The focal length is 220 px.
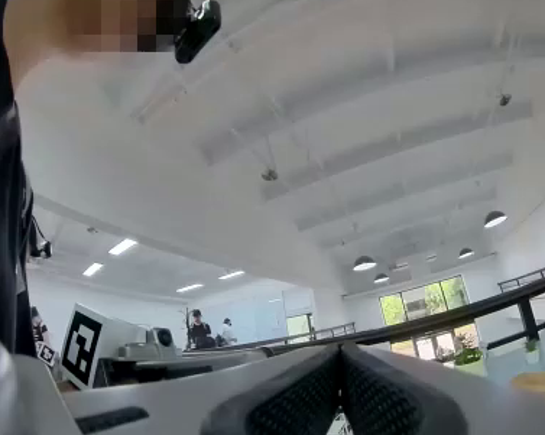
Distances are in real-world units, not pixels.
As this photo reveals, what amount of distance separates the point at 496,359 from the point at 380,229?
4943 millimetres

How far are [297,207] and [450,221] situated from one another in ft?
14.171

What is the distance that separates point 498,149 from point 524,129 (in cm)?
69.0

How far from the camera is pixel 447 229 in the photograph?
194.04 inches

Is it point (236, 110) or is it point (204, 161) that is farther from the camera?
point (204, 161)

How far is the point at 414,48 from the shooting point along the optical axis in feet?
6.101

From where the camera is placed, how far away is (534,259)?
270.3cm

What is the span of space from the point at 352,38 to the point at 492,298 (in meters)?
2.687

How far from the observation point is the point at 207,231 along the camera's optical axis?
325.0 centimetres

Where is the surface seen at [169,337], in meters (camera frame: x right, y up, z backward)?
(-0.109, -0.115, -0.204)

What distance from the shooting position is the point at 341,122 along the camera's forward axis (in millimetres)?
2967

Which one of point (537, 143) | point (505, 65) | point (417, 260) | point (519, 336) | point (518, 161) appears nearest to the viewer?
point (519, 336)

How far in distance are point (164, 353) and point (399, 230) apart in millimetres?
6042

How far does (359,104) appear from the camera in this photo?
2681 millimetres

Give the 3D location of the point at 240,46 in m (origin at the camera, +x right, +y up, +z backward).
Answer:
(-0.396, 1.622, -1.909)

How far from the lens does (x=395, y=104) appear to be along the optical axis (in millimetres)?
2621

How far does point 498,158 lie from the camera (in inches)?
119.21

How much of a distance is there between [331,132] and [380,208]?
2.379 m

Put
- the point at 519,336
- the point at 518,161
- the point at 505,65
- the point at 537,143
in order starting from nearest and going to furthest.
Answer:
the point at 519,336
the point at 505,65
the point at 537,143
the point at 518,161

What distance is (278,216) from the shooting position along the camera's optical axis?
4678 mm

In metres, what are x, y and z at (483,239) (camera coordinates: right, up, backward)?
(6.542, -0.581, -4.743)

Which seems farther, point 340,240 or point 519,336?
point 340,240

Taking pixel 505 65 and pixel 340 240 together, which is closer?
pixel 505 65
